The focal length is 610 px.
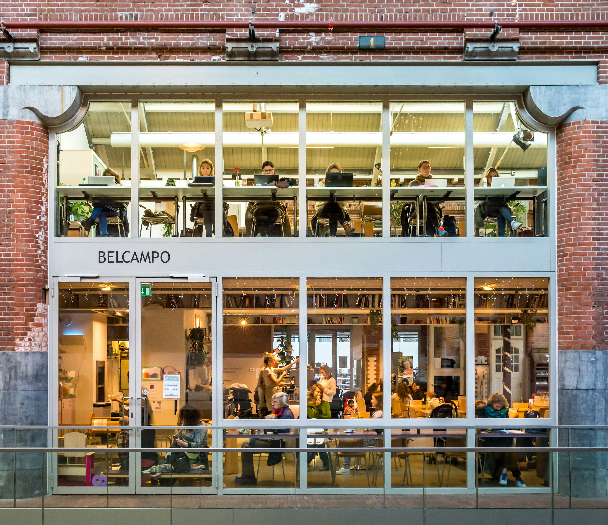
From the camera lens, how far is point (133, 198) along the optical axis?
9172 mm

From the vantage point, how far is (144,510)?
6766mm

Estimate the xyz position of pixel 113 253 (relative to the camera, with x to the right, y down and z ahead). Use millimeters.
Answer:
(-2838, -128, 9031)

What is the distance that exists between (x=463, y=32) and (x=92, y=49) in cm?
557

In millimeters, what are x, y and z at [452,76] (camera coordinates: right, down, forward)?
(2215, -2787, 9055)

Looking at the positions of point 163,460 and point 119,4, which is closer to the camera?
point 163,460

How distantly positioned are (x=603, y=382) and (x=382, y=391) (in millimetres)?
3125

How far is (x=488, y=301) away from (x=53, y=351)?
256 inches

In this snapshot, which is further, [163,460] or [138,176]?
[138,176]

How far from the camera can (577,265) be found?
8820mm

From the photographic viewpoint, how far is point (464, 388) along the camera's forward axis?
896 cm

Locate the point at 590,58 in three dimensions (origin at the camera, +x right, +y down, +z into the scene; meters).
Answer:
(4.29, -3.05, 9.08)

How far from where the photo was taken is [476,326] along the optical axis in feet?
29.7

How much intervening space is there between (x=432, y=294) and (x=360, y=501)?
11.3 feet

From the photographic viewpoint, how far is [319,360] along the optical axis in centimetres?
901

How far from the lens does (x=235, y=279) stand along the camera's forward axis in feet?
29.7

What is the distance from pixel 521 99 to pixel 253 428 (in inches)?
251

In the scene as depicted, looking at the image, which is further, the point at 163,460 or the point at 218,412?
the point at 218,412

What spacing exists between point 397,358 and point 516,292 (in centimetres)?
207

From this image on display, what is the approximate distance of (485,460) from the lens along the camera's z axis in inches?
276

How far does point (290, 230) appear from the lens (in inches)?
361
